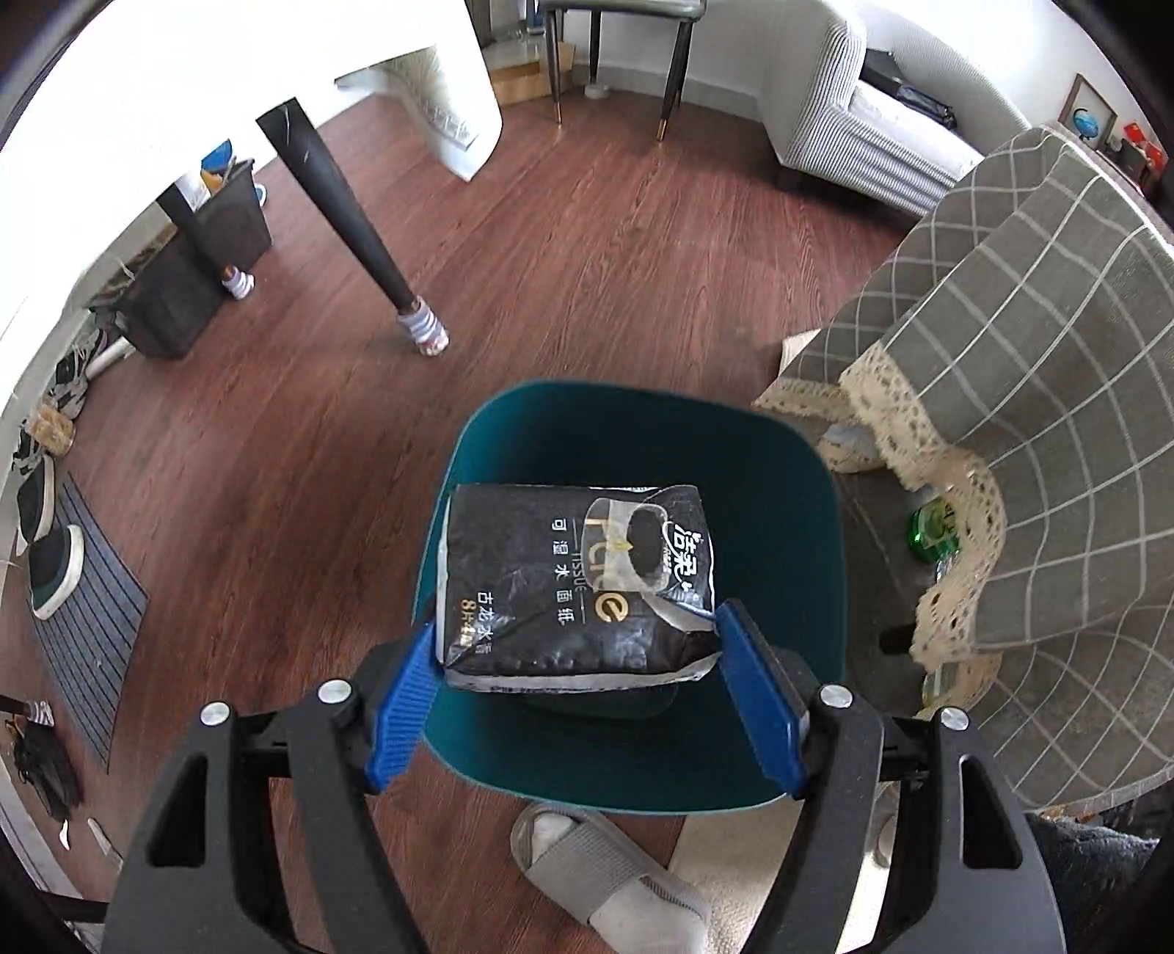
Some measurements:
the teal bin observed depth: 10.2 in.
required jaw opening for the black tissue pack: 2.8 in.
real distance the teal bin located at (800, 470) to the black tissue pack located at (577, 580): 8.1 in.
